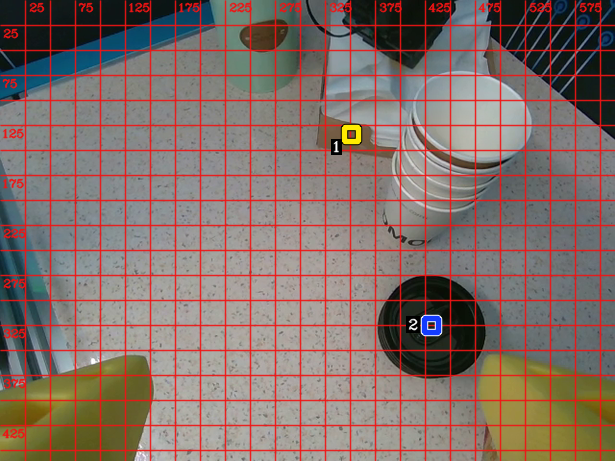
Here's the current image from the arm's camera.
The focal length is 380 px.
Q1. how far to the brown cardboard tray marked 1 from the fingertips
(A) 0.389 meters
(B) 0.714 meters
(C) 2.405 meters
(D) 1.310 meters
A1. A

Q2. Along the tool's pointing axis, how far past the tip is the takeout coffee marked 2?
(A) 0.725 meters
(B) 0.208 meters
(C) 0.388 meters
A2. B

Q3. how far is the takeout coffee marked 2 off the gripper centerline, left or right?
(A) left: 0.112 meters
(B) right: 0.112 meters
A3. B

